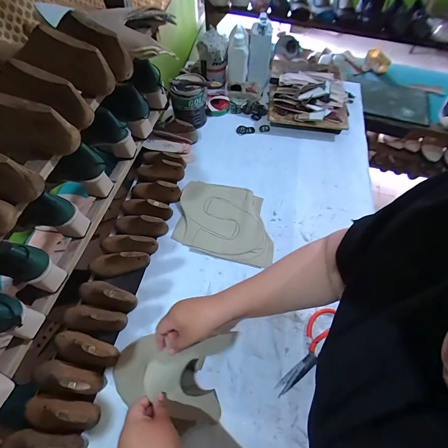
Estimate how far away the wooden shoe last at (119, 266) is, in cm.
63.1
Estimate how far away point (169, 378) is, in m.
0.47
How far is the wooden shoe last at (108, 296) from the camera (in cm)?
59.6
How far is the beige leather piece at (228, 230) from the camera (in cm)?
72.3
